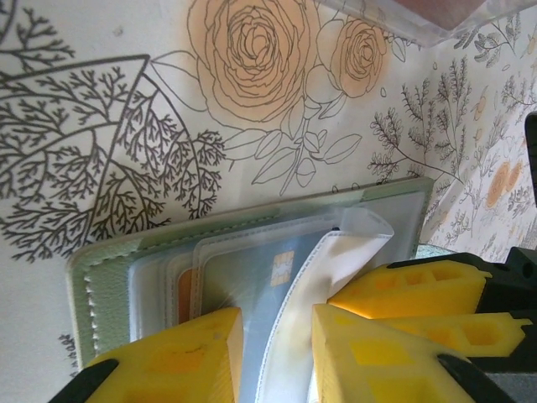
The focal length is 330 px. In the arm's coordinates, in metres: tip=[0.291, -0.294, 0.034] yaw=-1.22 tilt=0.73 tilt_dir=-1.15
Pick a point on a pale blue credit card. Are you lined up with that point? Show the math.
Pale blue credit card: pixel (277, 269)
Where the gripper would land if lowered straight down: (248, 298)
Error right in the image ~ 0.012 m
Error up in the image ~ 0.006 m
Image right, in the arm's axes = (cos(yaw), sin(yaw)) = (cos(-1.22), sin(-1.22)) = (0.344, -0.939)
Image up, in the arm's axes = (-sin(yaw), cos(yaw)) = (0.939, 0.344)
Move = error right * image right + error up * image up = 0.012 * (0.344, -0.939) + 0.006 * (0.939, 0.344) = (0.010, -0.009) m
Goal = tip + move = (0.291, -0.294) + (0.010, -0.009) = (0.301, -0.303) m
Length of the move = sqrt(0.010**2 + (-0.009)**2) = 0.013 m
Lined up (within 0.02 m)? 0.013 < 0.02, so yes
